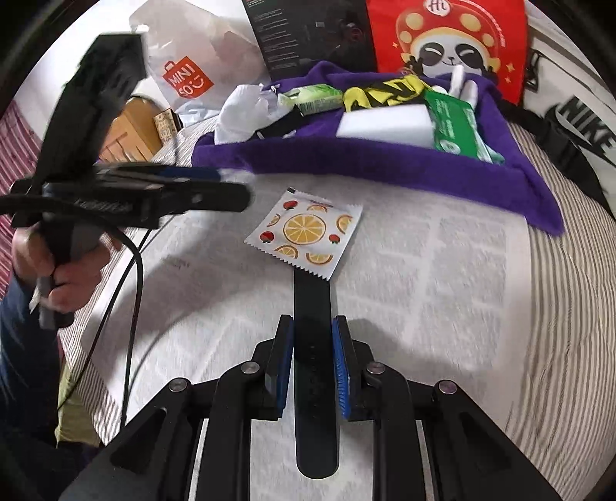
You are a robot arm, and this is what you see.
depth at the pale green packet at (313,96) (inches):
9.5
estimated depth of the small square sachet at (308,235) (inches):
6.5
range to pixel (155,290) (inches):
7.1
